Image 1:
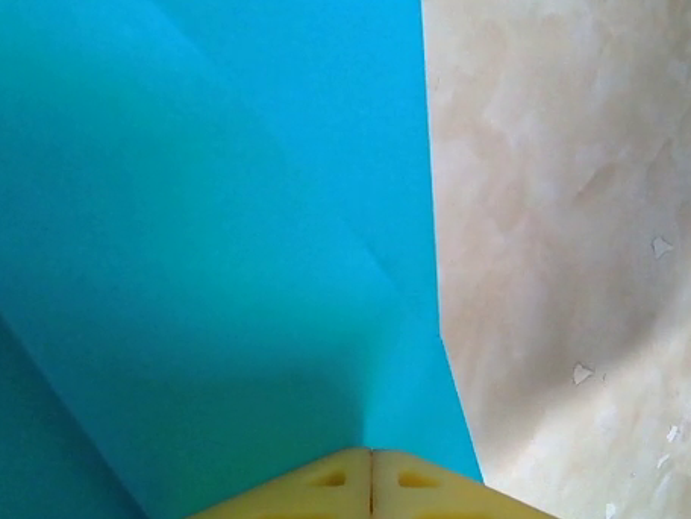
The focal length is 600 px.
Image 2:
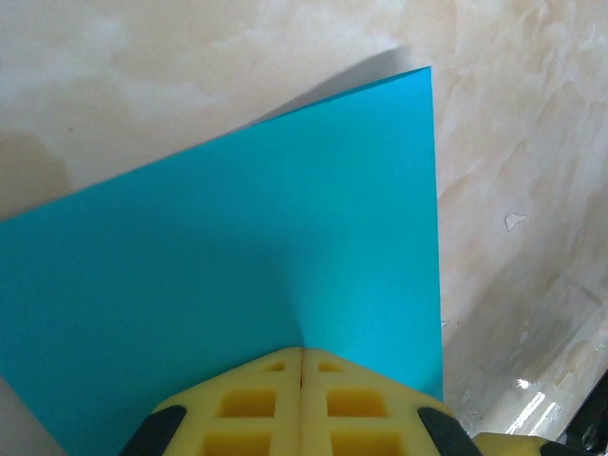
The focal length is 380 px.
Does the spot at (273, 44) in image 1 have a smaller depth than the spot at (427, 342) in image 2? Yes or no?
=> Yes.
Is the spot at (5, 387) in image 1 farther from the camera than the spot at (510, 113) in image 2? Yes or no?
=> No.
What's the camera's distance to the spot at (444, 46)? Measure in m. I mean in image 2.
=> 0.10 m.
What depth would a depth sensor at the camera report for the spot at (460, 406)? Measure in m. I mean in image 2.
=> 0.16 m.
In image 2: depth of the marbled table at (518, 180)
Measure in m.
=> 0.14 m.
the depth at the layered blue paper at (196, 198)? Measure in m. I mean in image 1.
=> 0.07 m.
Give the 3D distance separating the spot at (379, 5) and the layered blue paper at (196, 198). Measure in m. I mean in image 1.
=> 0.04 m.
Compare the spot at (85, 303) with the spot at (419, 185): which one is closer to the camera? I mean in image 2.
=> The spot at (85, 303).
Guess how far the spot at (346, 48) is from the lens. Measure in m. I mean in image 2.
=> 0.08 m.
